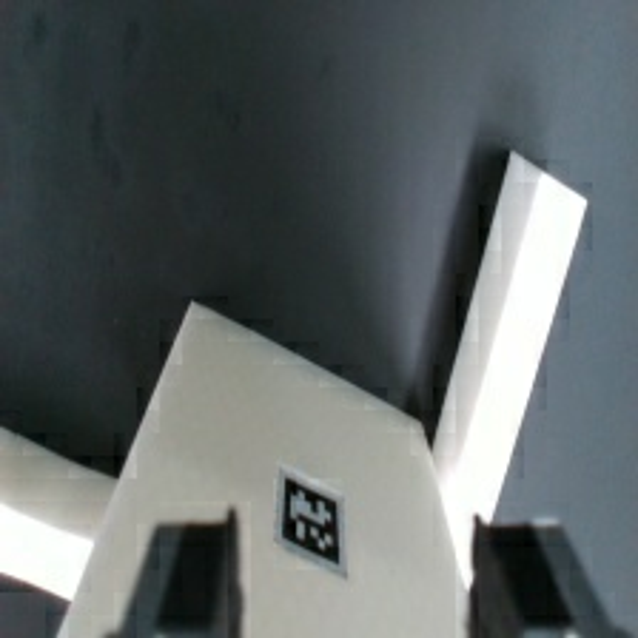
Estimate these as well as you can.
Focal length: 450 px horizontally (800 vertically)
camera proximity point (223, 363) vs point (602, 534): point (223, 363)
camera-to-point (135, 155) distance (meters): 0.200
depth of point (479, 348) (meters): 0.201
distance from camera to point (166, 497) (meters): 0.132
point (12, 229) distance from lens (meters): 0.205
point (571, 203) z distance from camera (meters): 0.179
